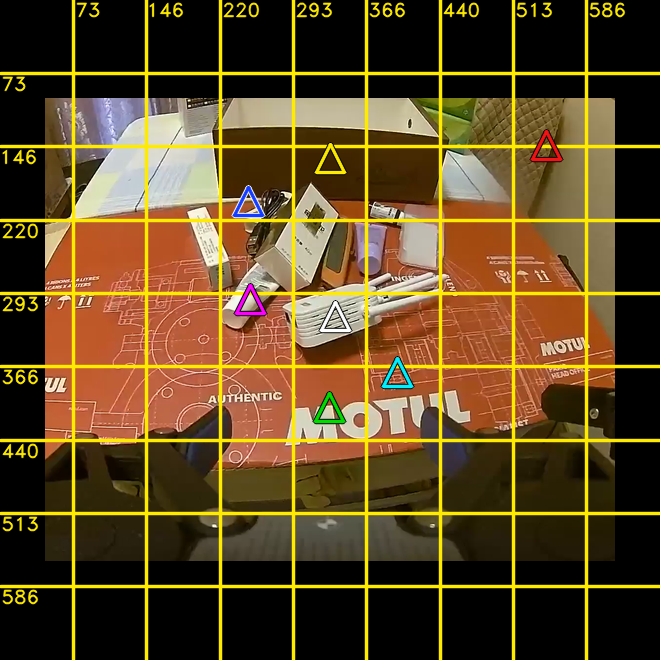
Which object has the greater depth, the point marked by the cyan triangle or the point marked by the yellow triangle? It's the point marked by the yellow triangle.
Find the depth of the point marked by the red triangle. 88.6 cm or so.
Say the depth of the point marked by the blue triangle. It's roughly 53.6 cm from the lens.
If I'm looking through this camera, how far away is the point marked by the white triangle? Estimated at 33.9 cm.
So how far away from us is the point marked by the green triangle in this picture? The point marked by the green triangle sits about 33.5 cm away.
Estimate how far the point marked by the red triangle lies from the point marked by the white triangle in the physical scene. I'd say 102.5 cm.
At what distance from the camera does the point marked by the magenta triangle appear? Roughly 37.9 cm.
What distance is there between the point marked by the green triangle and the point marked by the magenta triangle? Approximately 14.0 cm.
